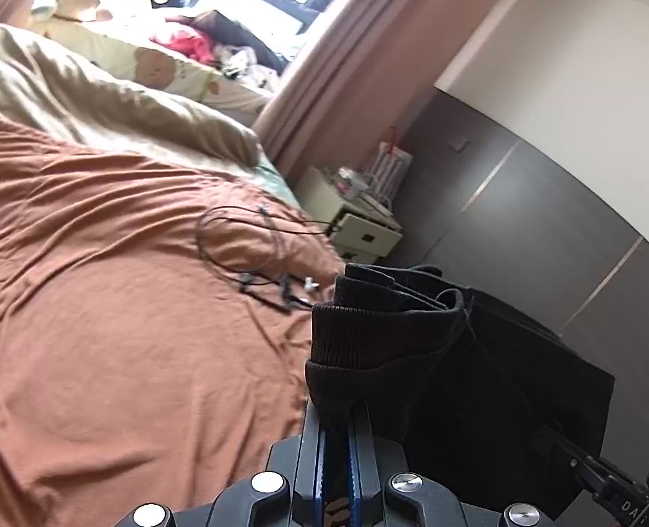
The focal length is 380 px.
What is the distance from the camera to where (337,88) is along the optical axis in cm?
155.9

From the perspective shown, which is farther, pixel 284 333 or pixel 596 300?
pixel 596 300

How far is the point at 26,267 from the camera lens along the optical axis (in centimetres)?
43.1

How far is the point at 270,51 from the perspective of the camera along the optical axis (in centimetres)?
163.0

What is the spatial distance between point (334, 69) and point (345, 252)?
839mm

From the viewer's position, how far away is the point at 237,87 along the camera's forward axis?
1.511 metres

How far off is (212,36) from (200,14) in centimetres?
13.2

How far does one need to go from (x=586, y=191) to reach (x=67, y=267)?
1668 millimetres

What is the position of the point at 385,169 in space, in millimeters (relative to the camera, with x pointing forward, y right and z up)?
(1813, 294, 460)

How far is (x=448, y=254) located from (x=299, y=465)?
1.714 m

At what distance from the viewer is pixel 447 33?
1568 millimetres

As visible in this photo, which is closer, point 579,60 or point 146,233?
point 146,233

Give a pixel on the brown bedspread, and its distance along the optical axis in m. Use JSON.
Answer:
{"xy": [21, 312], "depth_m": 0.373}

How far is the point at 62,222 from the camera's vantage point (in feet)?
1.729

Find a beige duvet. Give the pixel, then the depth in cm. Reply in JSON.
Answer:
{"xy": [39, 83], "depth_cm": 68.9}

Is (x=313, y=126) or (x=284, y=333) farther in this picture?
(x=313, y=126)

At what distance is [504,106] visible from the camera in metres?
1.574

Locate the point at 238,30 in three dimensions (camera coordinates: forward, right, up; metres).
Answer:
(1.494, -0.392, 1.084)

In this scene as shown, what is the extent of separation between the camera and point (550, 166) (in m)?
1.390
